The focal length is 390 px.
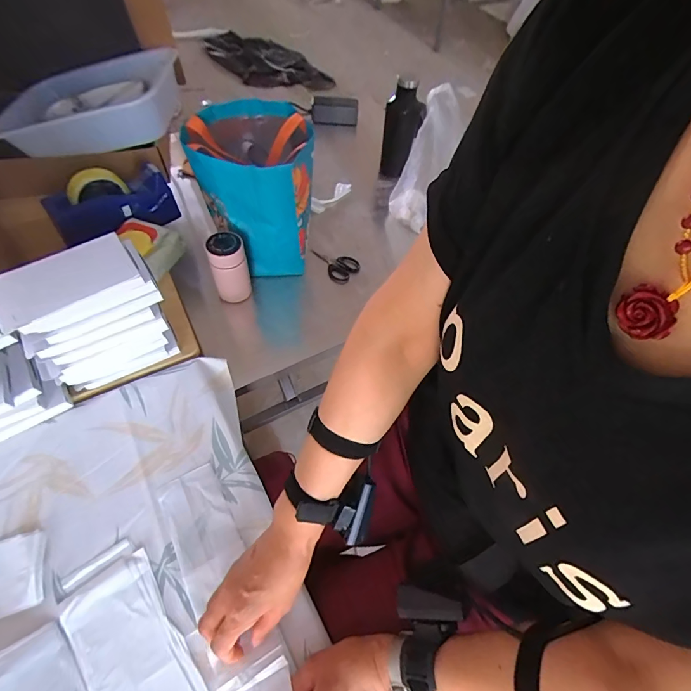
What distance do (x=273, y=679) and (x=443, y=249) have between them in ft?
1.52

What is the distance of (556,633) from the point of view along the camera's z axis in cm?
31.7

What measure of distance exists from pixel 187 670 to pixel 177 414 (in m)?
0.30

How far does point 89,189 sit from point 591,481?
826 millimetres

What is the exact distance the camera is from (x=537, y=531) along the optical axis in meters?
0.24

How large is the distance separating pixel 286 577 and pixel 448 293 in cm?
32.4

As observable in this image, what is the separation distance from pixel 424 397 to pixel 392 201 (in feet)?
2.16

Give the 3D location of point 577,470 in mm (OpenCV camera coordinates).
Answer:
(125, 68, 211)

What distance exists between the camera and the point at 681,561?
7.00 inches

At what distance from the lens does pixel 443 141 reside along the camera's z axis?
85.1 cm

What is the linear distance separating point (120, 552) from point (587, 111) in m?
0.61

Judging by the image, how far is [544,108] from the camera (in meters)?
0.21

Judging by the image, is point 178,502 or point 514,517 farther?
point 178,502

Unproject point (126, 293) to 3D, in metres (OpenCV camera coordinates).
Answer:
(-0.275, -0.066, 0.491)

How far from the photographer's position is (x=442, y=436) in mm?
385

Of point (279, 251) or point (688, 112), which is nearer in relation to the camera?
point (688, 112)

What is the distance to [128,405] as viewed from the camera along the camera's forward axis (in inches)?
23.05

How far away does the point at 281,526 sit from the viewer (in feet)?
1.32

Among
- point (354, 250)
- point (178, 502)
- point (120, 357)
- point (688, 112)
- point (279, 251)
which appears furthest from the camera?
point (354, 250)

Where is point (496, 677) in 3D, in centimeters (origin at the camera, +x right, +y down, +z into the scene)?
(12.3, 26.9, 31.6)

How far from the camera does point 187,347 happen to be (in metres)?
0.64

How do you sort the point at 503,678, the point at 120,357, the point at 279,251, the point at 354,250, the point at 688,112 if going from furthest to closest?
the point at 354,250, the point at 279,251, the point at 120,357, the point at 503,678, the point at 688,112

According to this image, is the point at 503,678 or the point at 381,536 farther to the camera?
the point at 381,536
